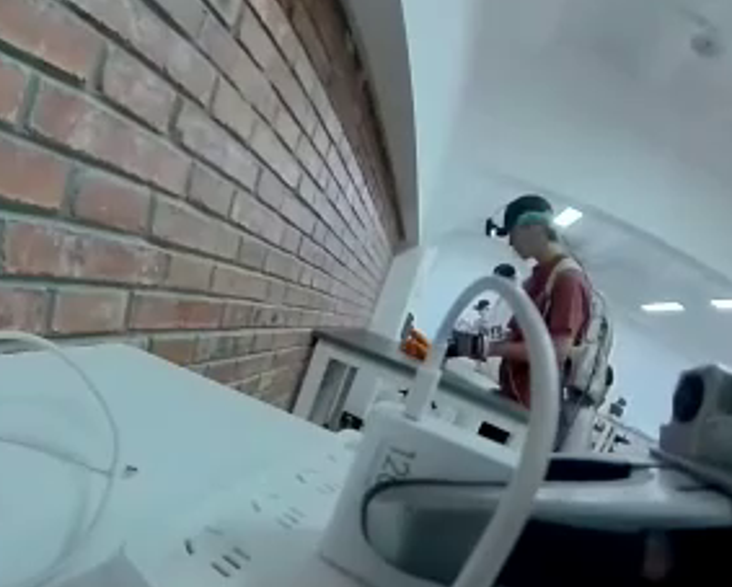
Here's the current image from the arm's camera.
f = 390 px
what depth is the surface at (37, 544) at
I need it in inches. About 3.8 in.
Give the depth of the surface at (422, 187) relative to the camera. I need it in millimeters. About 1924 mm.
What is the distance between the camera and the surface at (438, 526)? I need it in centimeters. About 9.3 cm.
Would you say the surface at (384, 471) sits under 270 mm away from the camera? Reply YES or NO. YES.
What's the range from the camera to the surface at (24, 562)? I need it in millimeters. About 85 mm.
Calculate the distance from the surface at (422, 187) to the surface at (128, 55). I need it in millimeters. About 1675 mm.
